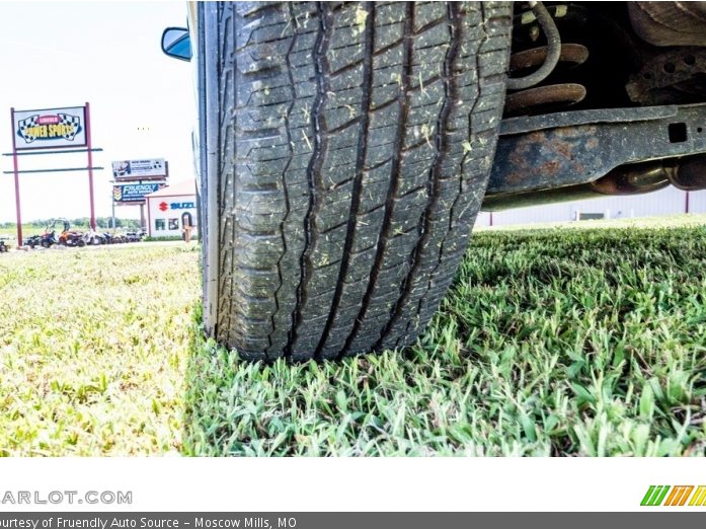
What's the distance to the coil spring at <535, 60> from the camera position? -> About 63.3 centimeters.
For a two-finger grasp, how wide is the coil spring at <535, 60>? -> I'd estimate 11.9 centimeters.
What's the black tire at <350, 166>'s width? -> About 25.4 centimeters.
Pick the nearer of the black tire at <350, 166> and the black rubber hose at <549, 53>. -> The black tire is nearer the lens.
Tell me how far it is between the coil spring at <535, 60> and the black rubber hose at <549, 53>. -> Approximately 2.1 centimeters.
